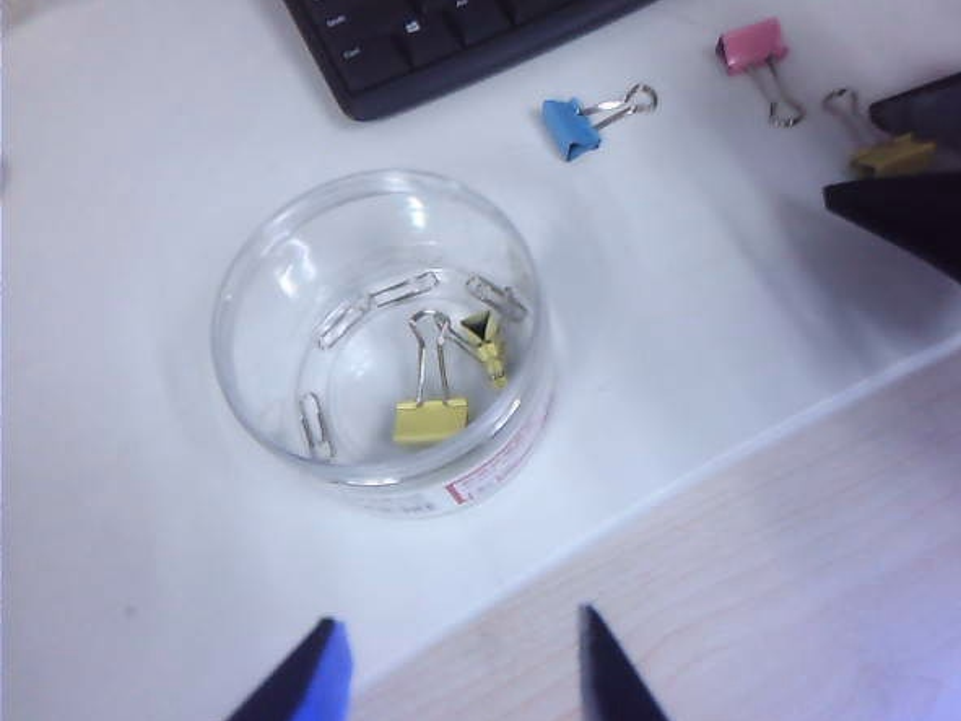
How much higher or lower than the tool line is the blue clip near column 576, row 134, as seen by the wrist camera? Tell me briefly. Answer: Looks like 0.5 centimetres up.
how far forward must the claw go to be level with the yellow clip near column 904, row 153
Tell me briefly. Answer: 22.6 centimetres from the fingertips.
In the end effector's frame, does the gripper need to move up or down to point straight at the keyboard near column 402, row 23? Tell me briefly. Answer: It's up in the gripper's frame.
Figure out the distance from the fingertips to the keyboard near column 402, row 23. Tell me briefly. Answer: Around 28.5 centimetres, I'd say.
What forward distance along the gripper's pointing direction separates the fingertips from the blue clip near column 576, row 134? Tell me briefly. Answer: The blue clip near column 576, row 134 is 24.4 centimetres ahead.
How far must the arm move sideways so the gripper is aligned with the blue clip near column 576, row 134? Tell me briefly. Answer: Maybe 2.4 centimetres to the right.
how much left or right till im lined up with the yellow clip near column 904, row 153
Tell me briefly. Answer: It's 15.2 centimetres to the right.
